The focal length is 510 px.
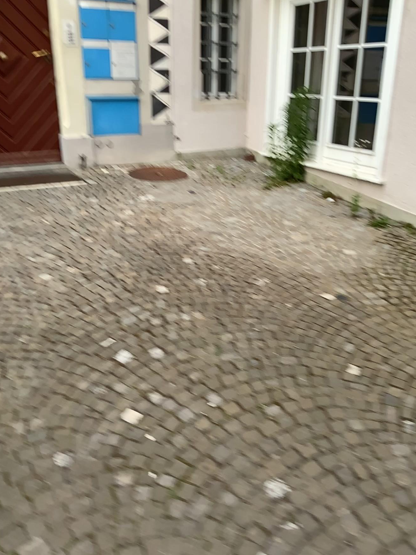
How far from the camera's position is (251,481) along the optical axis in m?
1.92

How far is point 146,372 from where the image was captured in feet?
8.19

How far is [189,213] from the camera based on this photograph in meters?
4.58

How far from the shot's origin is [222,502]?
1.83m

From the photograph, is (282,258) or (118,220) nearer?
(282,258)

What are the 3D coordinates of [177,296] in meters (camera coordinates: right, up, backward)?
(-0.19, -0.12, -3.18)

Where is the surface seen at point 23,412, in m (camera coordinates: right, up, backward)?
(-0.80, -0.59, -2.23)

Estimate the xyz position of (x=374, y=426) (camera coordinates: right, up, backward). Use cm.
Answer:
(72, -65, -219)

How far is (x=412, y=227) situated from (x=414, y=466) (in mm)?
2899

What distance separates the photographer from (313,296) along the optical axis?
3.27 meters

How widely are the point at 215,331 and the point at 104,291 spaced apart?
81 cm

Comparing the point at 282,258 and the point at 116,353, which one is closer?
the point at 116,353

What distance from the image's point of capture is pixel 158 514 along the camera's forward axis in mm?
1779

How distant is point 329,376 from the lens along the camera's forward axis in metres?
2.51

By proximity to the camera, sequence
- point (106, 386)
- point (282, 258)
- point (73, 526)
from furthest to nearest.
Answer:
point (282, 258) → point (106, 386) → point (73, 526)

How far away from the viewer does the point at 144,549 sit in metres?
1.66

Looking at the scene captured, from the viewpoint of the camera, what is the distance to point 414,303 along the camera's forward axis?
127 inches

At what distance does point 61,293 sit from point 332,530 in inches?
82.3

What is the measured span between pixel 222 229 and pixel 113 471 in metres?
2.62

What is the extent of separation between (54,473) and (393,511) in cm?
125

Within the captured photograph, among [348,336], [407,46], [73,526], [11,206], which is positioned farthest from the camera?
[11,206]

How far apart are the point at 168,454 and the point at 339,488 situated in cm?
67
